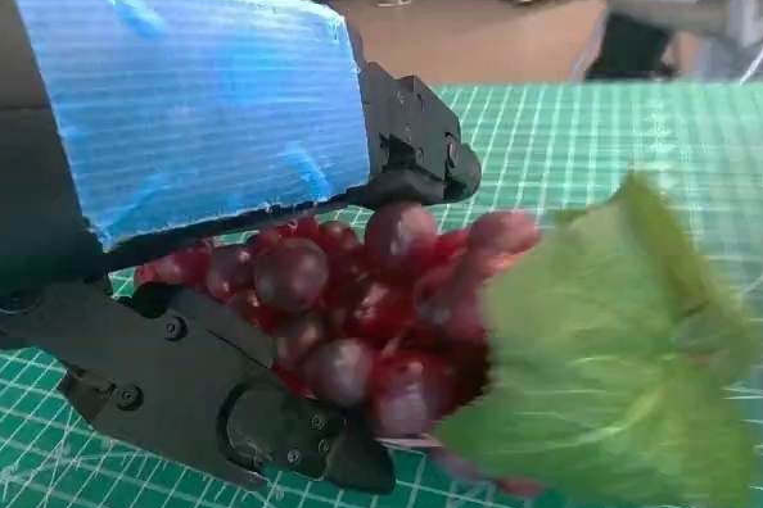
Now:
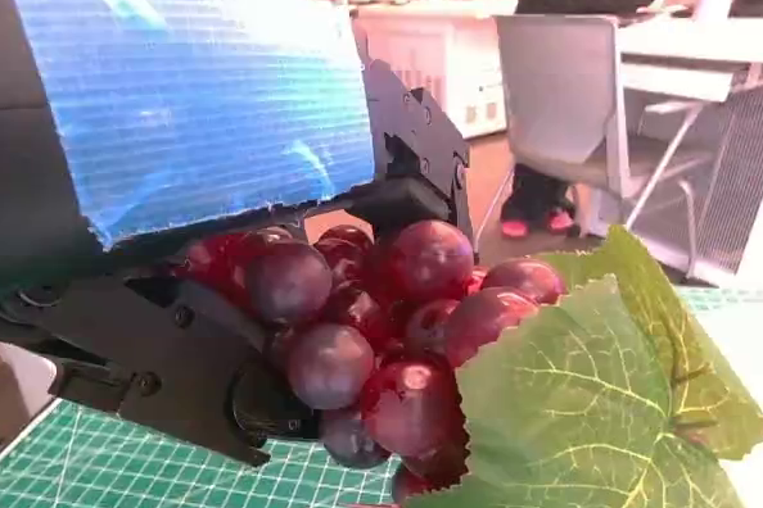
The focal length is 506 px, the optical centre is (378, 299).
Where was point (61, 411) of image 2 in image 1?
hidden
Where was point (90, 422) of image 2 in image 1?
hidden
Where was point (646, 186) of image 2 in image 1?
out of view
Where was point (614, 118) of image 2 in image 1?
out of view
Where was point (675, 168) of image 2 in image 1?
out of view
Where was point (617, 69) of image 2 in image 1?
out of view
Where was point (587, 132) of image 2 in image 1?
out of view
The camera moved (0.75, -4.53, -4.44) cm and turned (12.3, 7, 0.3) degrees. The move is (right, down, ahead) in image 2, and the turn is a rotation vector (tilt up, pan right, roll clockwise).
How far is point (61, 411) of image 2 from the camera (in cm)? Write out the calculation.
Same point in image 1: hidden, so can't triangulate
Estimated depth ≈ 27.6 cm
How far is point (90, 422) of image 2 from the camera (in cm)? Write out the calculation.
Same point in image 1: hidden, so can't triangulate
Estimated depth ≈ 26.7 cm
